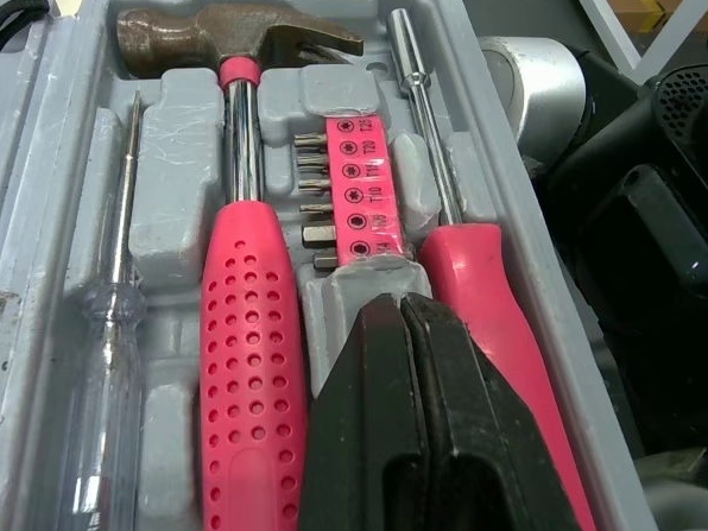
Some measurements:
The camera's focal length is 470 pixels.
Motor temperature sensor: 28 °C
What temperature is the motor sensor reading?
28 °C
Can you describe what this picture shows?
A black gripper reaches over a grey tool case holding a hammer with a pink handle, a pink-handled driver, a clear-handled screwdriver and a pink holder of small bits.
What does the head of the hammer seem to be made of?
It seems to be made of metal.
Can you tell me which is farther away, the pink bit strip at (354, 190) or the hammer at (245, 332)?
the pink bit strip
